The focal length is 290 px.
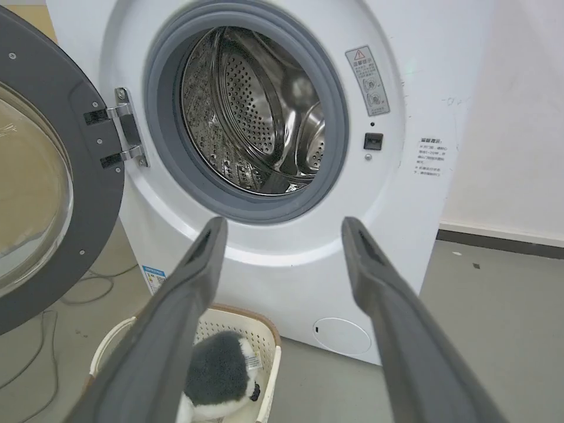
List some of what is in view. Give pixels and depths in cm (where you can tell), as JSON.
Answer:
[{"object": "washer", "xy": [432, 87], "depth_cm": 30.6}, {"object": "thin cable", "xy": [24, 371]}]

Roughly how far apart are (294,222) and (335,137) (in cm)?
16.5

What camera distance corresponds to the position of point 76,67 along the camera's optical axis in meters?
0.40

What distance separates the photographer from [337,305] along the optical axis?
1.740ft

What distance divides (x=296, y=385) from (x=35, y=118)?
2.117 feet

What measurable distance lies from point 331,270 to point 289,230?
99 millimetres

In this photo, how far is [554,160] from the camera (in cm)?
71.8

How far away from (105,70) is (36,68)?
0.11 meters

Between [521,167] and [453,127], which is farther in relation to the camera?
[521,167]

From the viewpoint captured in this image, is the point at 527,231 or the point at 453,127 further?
the point at 527,231

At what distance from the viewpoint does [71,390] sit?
588mm

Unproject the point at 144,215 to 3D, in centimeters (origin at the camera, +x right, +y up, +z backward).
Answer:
(-28.7, -0.8, -59.3)

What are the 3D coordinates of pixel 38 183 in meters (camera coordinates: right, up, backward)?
(-0.361, 0.041, -0.408)

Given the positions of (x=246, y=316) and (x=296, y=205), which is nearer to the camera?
(x=296, y=205)

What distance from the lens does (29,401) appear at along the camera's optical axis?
56.5 cm

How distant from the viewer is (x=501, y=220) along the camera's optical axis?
0.84m

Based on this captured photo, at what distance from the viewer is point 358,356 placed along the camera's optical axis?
0.59 meters

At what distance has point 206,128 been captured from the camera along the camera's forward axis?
0.80 metres
